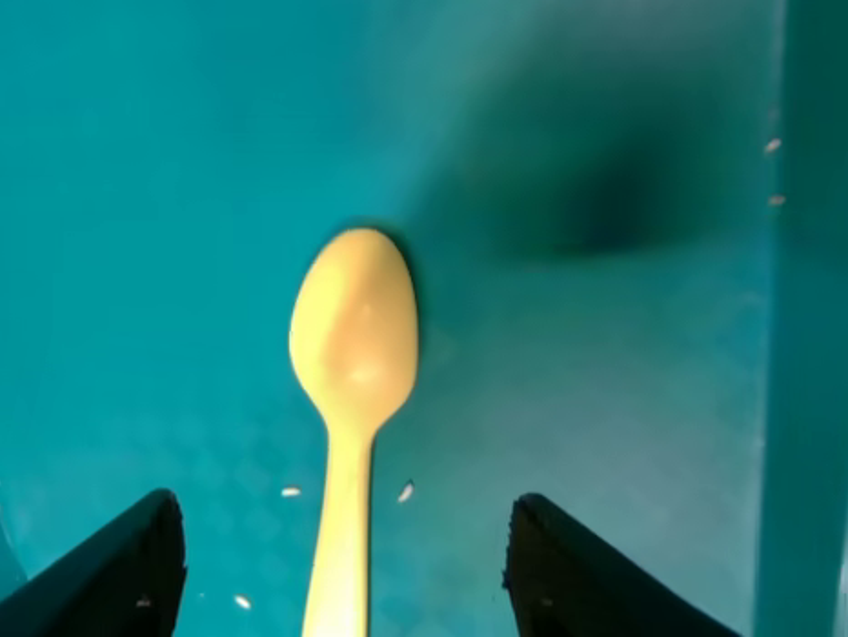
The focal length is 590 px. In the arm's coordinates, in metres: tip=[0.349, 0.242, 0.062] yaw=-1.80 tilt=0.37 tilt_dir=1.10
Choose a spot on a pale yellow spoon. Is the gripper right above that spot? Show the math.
Pale yellow spoon: pixel (355, 317)
Spot straight below the gripper: (435, 364)
Offset right in the image ≈ -0.018 m
Offset up in the image ≈ 0.014 m
Image right, in the arm's axes = (cos(yaw), sin(yaw)) = (cos(-1.80), sin(-1.80)) = (-0.227, -0.974)
Image up, in the arm's axes = (-sin(yaw), cos(yaw)) = (0.974, -0.227)
Move = offset right × image right + offset up × image up = -0.018 × (-0.227, -0.974) + 0.014 × (0.974, -0.227) = (0.018, 0.014) m
New position = tip + move = (0.349, 0.242) + (0.018, 0.014) = (0.367, 0.256) m
Length of the move = √(0.018² + 0.014²) = 0.023 m
Lined up (within 0.02 m)? 0.023 ≥ 0.02, so no
